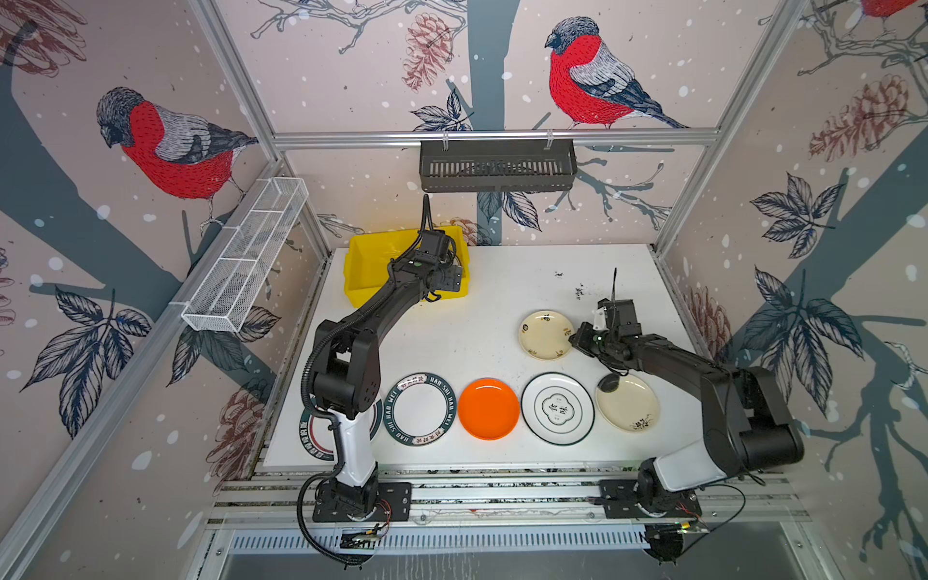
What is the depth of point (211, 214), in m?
0.775
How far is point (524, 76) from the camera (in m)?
0.884
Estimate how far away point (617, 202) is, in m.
1.160
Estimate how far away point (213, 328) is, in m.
0.676
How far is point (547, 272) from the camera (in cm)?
118.9
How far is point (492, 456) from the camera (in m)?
0.812
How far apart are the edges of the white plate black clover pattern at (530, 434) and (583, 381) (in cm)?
19.6
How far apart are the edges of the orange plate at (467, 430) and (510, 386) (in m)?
0.149
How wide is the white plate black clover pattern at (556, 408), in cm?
17.0
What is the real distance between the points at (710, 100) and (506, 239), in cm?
69.0
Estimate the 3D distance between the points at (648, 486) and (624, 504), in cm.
10.7
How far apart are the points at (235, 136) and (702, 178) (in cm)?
127.2
